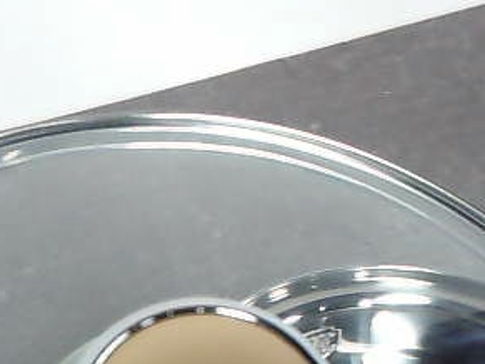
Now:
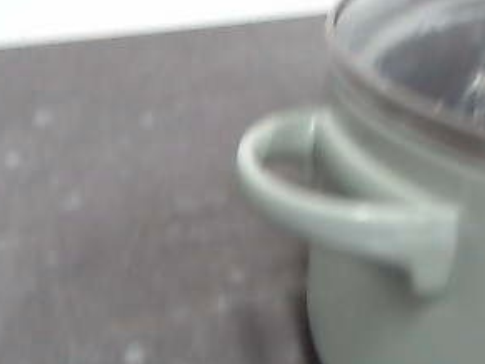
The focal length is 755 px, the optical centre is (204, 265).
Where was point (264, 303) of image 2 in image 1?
out of view
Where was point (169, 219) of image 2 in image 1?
out of view
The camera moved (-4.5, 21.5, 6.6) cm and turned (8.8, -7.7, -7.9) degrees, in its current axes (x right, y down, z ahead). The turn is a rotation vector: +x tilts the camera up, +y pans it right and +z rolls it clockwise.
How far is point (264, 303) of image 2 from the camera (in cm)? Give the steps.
Match in image 1: out of view, so can't triangulate
Depth by eye: about 36.0 cm
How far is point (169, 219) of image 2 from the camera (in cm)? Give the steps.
Match in image 1: out of view, so can't triangulate
Depth by eye: about 43.1 cm
